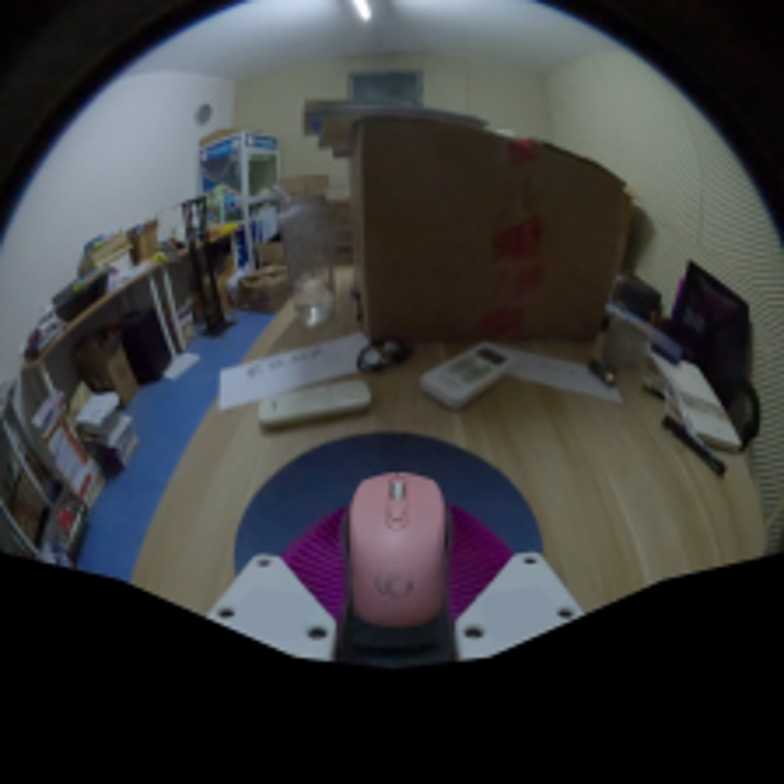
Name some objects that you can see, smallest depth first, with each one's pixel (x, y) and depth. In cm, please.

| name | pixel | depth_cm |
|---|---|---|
| dark blue round mat | [313, 484] | 24.2 |
| white remote control | [337, 397] | 32.1 |
| cardboard box | [460, 229] | 33.5 |
| white remote control | [467, 376] | 34.1 |
| white paper sheet | [299, 369] | 39.0 |
| black headphones | [386, 355] | 39.1 |
| white paper sheet | [526, 365] | 39.2 |
| cardboard box | [264, 288] | 226.6 |
| cardboard box | [271, 253] | 262.8 |

